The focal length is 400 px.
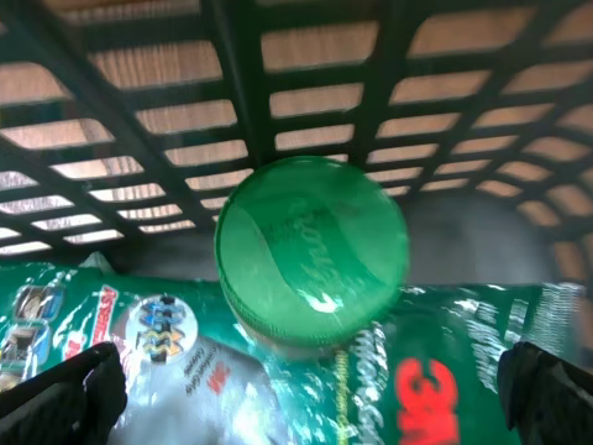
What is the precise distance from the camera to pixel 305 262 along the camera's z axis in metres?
0.126

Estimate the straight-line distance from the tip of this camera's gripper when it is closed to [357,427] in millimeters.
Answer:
111

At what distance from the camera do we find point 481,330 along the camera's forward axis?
0.195 m

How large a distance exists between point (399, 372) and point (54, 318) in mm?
160

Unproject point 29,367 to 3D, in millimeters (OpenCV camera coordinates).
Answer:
(-115, 63, 178)

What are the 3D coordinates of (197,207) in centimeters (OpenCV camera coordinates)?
(-4.4, -0.7, 18.1)

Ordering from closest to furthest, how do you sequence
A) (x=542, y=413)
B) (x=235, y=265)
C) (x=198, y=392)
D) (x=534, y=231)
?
(x=542, y=413), (x=235, y=265), (x=198, y=392), (x=534, y=231)

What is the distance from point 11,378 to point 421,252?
0.675 ft

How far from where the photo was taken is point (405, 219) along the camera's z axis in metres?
0.228

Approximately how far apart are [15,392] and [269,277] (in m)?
0.069

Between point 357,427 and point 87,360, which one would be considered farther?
point 357,427

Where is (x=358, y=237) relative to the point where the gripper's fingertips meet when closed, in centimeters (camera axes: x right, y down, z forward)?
(1.6, -2.9, 3.3)

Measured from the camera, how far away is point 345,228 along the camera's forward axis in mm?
129

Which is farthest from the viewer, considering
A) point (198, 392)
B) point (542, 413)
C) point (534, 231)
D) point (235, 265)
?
point (534, 231)

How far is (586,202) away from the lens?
0.562ft

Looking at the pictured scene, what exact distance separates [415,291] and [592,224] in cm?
8.5

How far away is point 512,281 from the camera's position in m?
0.215

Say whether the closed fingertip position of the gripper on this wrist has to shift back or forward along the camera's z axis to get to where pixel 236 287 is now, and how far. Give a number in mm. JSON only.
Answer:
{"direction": "forward", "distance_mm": 30}

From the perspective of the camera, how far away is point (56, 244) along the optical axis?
0.197 m

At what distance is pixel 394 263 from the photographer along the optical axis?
0.126 m

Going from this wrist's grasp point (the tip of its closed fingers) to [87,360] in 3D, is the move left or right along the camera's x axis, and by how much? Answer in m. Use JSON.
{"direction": "left", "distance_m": 0.048}

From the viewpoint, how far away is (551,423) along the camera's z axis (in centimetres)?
7.8

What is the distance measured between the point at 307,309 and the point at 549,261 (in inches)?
6.02

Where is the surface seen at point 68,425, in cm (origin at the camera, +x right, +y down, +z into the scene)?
(-4.4, 4.0, 8.0)

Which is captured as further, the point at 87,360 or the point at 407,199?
the point at 407,199

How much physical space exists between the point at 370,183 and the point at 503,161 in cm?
8.9

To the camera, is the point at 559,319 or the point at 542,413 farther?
the point at 559,319
